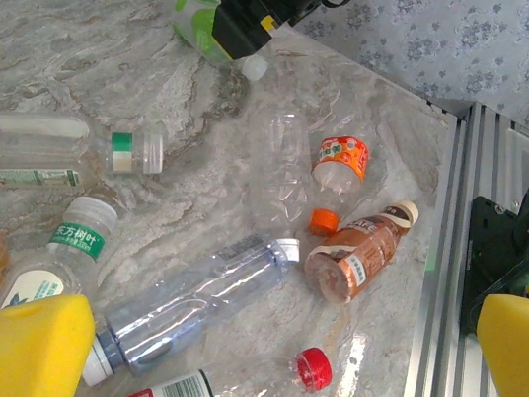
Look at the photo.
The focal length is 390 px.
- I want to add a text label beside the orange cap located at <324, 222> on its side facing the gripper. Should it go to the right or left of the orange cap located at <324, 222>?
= left
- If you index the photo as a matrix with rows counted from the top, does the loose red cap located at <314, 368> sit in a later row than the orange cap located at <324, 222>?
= yes
